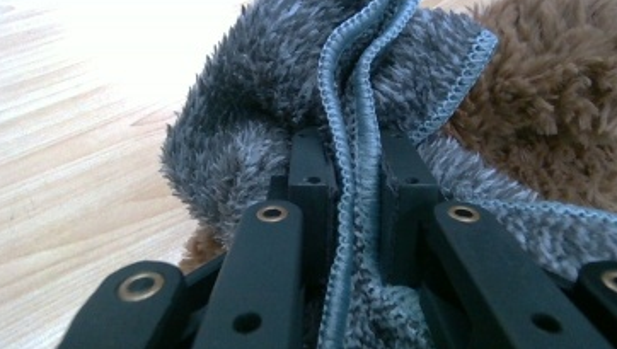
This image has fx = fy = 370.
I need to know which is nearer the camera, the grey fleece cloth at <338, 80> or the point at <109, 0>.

the grey fleece cloth at <338, 80>

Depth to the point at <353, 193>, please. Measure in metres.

0.094 m

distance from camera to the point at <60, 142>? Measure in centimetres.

24.6 cm

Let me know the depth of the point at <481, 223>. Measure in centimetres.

7.2 cm

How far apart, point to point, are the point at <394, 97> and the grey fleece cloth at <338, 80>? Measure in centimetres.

1.9 cm

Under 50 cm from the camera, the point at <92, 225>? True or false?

true

